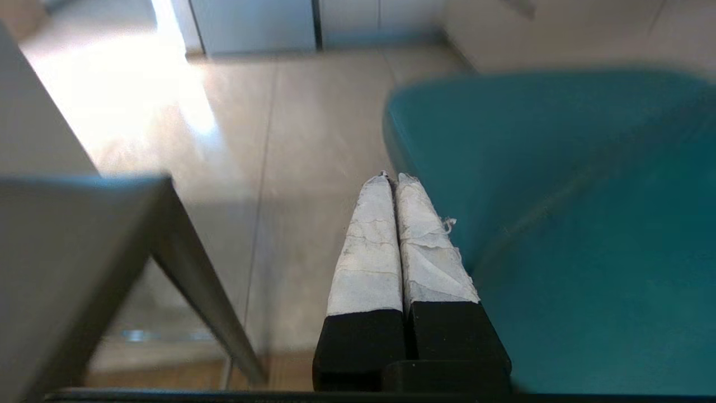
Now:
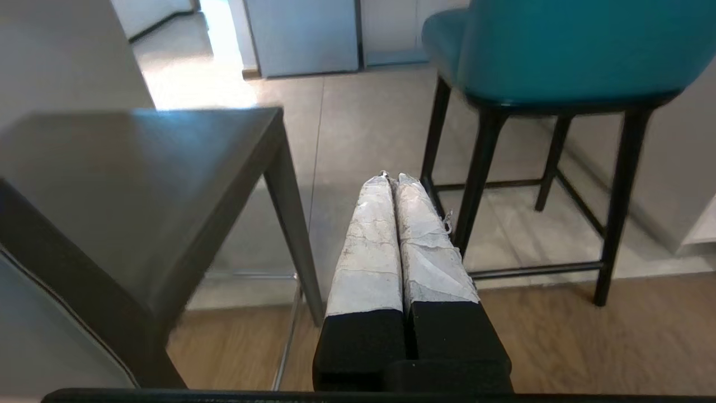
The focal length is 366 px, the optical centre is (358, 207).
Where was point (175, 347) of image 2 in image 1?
out of view
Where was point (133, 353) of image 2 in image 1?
out of view
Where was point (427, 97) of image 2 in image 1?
[389, 87]
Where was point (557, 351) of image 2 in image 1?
out of view
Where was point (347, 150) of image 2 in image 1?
[300, 153]
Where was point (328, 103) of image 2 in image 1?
[281, 91]
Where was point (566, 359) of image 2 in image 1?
out of view
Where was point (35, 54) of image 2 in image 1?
out of view
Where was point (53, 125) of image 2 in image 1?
out of view
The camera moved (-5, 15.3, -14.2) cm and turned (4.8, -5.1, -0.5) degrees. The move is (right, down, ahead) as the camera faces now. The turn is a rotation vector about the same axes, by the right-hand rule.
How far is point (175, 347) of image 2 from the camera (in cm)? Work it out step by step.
In image 1: out of view, so can't triangulate
Estimated depth ≈ 90.1 cm
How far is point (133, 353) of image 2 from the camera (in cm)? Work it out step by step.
In image 1: out of view, so can't triangulate
Estimated depth ≈ 25.2 cm
